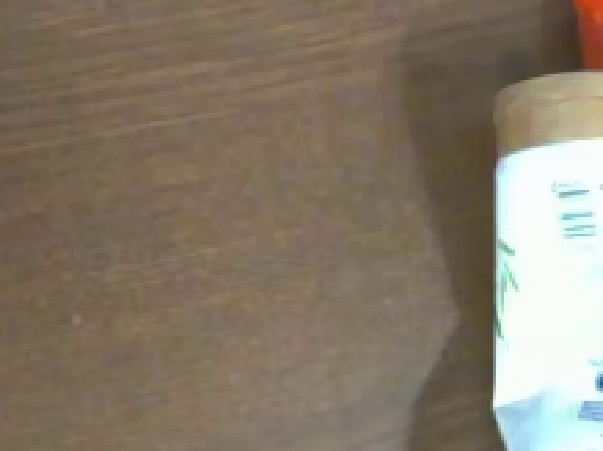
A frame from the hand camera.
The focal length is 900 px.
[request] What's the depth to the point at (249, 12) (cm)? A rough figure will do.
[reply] approximately 37 cm
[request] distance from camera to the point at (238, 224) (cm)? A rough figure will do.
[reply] approximately 35 cm
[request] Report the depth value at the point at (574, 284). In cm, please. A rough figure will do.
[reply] approximately 34 cm
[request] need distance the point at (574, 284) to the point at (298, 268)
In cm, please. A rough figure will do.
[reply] approximately 10 cm
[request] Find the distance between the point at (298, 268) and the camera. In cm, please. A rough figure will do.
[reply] approximately 36 cm
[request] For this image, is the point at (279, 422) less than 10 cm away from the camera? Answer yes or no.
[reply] no
